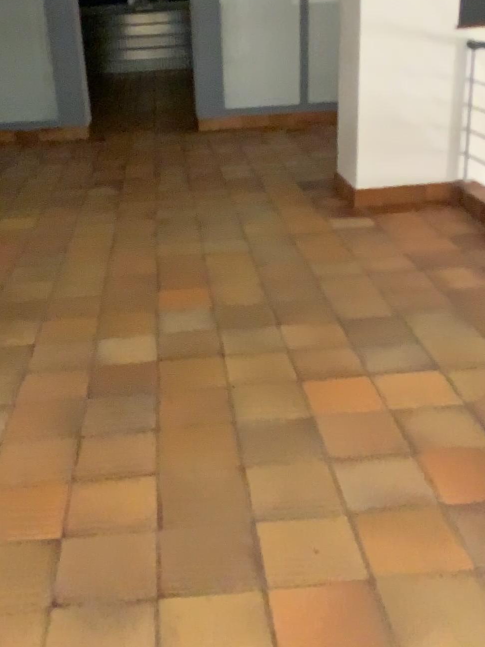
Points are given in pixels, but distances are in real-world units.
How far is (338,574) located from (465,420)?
0.83 meters

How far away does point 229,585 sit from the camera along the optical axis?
6.27 feet

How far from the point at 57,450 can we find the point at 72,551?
0.50 m

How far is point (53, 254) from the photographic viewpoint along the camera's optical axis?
4208 millimetres

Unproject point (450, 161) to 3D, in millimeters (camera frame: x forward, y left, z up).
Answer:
(4894, -1286, 1002)

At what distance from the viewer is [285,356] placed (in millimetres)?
3022

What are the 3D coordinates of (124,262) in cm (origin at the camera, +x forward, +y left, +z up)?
(406, 61, 32)

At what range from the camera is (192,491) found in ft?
7.40

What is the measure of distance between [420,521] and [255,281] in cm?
185

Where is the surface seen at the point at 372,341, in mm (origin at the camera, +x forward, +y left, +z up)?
(3112, -504, -68)

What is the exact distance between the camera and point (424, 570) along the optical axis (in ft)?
6.38

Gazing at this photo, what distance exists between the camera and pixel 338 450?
243cm

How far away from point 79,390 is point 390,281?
160 cm

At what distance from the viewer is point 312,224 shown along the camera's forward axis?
4.57m

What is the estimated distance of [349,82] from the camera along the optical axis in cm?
468

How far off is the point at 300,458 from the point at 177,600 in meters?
0.67

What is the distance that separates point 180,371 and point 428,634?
142 cm

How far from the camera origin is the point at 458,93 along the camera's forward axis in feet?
15.5
